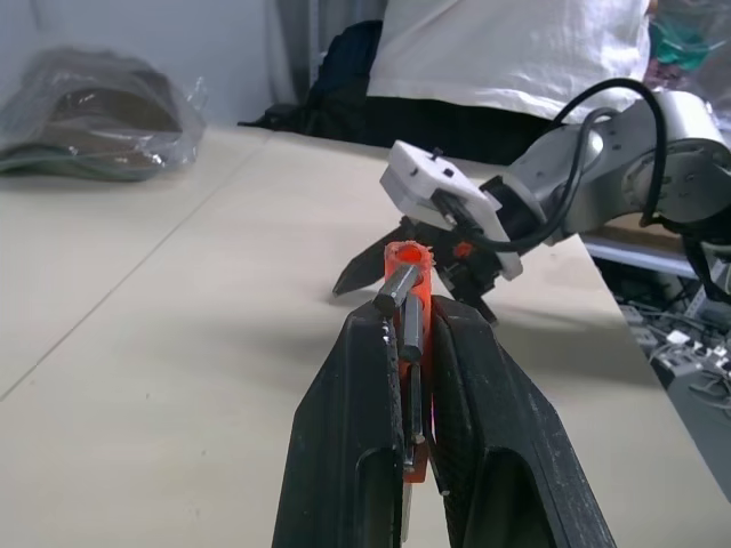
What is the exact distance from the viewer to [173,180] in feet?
1.633

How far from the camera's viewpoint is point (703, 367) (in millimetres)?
1155

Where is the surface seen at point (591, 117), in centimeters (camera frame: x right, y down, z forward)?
(13.8, -9.8, 27.6)

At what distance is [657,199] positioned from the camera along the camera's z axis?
26.3 centimetres

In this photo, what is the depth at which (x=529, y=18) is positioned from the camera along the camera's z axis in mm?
578

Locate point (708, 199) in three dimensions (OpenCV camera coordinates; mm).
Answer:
(202, -45, 264)

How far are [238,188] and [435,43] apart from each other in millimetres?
343

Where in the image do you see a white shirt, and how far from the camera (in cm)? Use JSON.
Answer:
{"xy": [514, 46], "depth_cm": 58.8}

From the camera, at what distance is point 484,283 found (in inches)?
11.46

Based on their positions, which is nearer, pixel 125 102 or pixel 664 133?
pixel 664 133

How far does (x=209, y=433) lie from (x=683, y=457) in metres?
0.261

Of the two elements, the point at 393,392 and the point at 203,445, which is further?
the point at 203,445

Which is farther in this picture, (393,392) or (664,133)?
(664,133)

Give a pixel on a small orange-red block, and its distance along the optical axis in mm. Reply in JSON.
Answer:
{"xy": [425, 295], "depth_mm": 90}

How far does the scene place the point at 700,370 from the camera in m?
1.143

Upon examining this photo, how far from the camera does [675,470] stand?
9.55 inches

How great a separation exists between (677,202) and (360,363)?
28.0cm

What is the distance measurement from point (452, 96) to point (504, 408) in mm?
617

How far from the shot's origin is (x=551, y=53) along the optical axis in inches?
23.05
